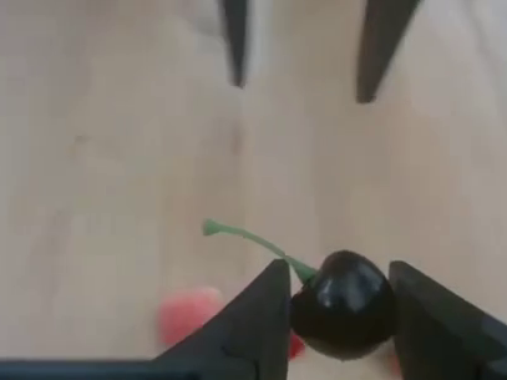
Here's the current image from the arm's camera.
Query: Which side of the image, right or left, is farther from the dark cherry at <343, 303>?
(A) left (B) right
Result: A
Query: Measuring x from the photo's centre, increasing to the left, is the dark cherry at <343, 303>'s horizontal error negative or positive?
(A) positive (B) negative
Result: B
